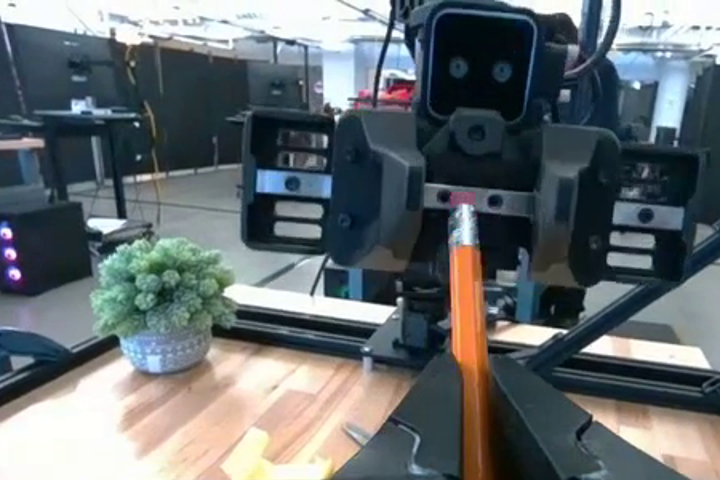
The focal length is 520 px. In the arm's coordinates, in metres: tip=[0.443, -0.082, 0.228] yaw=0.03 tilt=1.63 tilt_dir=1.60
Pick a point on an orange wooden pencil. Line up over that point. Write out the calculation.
Orange wooden pencil: at (472, 322)
Going straight down, the gripper lands at: (487, 382)
Gap right in the image ≈ -0.004 m
Gap up in the image ≈ 0.002 m
Image right, in the arm's axes = (cos(yaw), sin(yaw)) = (cos(0.03), sin(0.03)) = (1.000, 0.030)
Image up, in the arm's axes = (-sin(yaw), cos(yaw)) = (-0.030, 1.000)
Move = gap right * image right + gap up * image up = -0.004 * (1.000, 0.030) + 0.002 * (-0.030, 1.000) = (-0.004, 0.002) m
Target = tip + move = (0.443, -0.082) + (-0.004, 0.002) = (0.439, -0.080) m
Distance to move = sqrt((-0.004)^2 + 0.002^2) = 0.004 m
Lined up before the move (within 0.02 m)? 0.004 < 0.02, so yes
